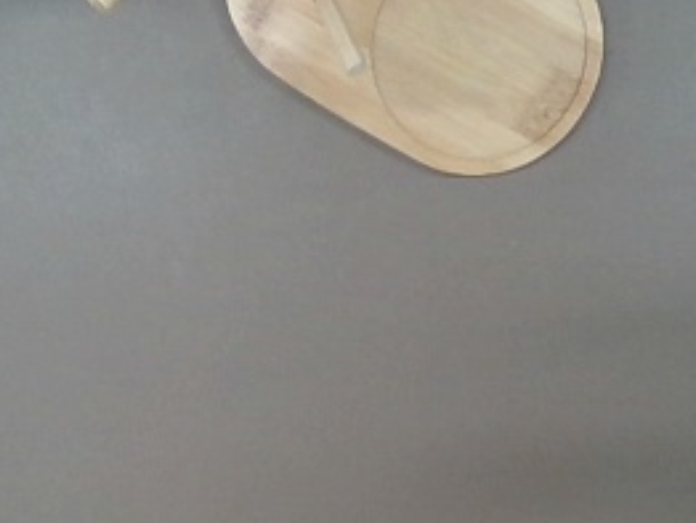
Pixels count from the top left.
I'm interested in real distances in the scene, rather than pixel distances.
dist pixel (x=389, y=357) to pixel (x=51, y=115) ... 9.5 inches
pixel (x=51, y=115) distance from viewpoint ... 24.1 inches
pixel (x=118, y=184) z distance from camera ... 24.2 inches
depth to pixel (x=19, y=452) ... 24.5 inches
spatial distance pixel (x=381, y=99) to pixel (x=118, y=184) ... 6.3 inches
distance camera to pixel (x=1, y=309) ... 24.3 inches
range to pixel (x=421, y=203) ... 24.2 inches
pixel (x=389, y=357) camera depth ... 24.4 inches
